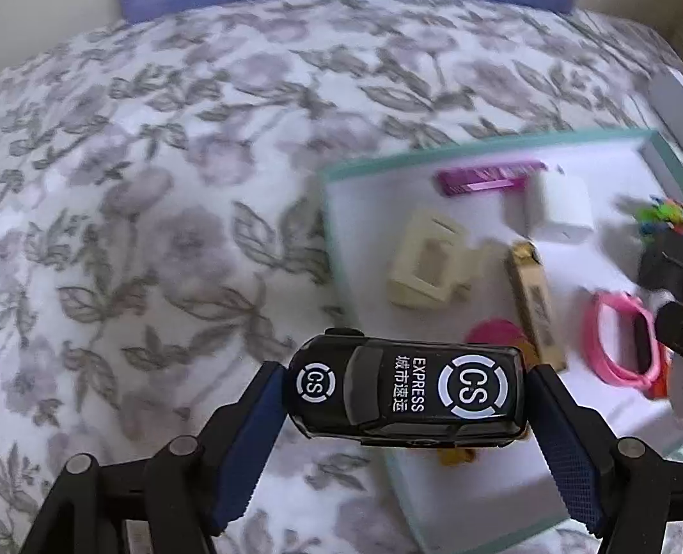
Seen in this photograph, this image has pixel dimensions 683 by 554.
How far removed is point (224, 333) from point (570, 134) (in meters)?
0.274

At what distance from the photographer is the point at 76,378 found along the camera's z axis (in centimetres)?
22.0

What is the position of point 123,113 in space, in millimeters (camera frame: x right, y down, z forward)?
(-217, -152, 314)

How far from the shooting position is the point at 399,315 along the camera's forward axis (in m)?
0.223

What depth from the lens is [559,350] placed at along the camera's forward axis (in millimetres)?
186

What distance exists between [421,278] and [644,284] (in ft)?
0.541

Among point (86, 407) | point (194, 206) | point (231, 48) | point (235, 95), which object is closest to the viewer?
point (86, 407)

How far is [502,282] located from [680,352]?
127mm

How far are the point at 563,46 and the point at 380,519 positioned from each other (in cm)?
46.6

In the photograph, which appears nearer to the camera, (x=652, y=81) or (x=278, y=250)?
(x=278, y=250)

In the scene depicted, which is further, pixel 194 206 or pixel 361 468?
pixel 194 206

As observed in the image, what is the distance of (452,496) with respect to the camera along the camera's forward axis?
0.181m

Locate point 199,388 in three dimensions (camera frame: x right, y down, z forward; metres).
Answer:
(-0.085, 0.065, 0.215)

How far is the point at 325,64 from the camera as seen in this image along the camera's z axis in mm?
310

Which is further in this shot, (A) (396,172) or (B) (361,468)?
(A) (396,172)

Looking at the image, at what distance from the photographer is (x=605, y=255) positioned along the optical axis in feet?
0.745

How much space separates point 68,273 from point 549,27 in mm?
539

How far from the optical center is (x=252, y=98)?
0.298 meters

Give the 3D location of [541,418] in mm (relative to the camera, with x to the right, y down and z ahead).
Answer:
(50, 37, 87)

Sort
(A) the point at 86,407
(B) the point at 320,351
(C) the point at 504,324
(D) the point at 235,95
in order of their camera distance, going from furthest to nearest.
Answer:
(D) the point at 235,95 → (A) the point at 86,407 → (C) the point at 504,324 → (B) the point at 320,351

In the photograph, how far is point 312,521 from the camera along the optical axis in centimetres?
18.3

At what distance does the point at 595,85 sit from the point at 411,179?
0.796 feet

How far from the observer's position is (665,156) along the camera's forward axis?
0.780 feet
